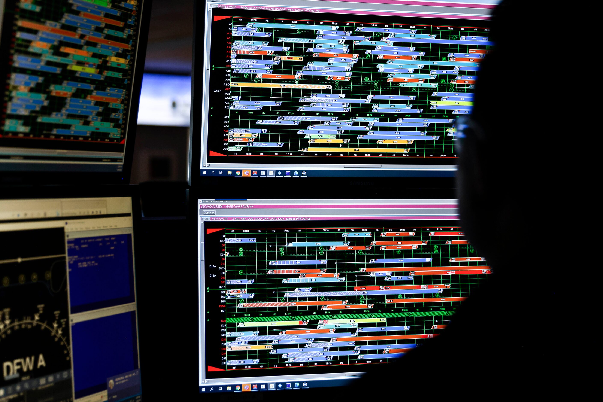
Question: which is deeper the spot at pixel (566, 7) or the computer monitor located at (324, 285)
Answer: computer monitor located at (324, 285)

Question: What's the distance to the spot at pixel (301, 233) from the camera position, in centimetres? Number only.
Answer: 86.4

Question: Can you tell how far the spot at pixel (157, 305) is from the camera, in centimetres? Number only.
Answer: 91.6

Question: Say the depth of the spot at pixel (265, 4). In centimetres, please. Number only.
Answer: 84.0

